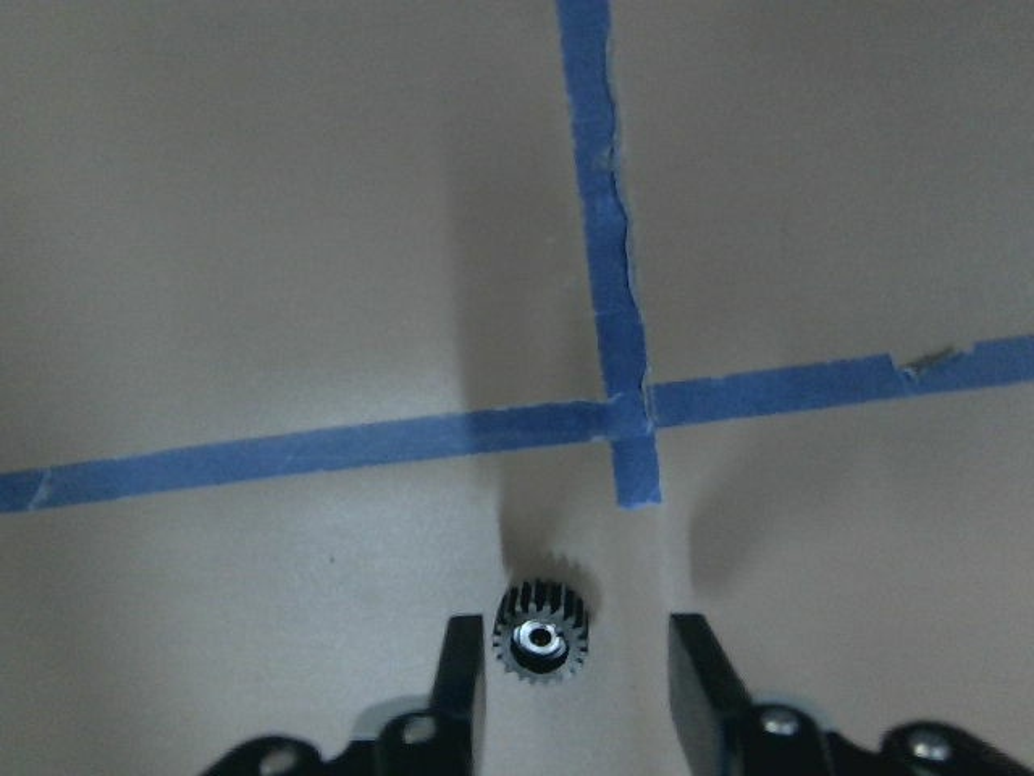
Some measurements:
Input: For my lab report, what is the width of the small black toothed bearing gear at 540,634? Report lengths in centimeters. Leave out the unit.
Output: 2.1
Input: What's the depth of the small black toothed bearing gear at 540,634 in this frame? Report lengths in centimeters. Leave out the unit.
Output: 17.1
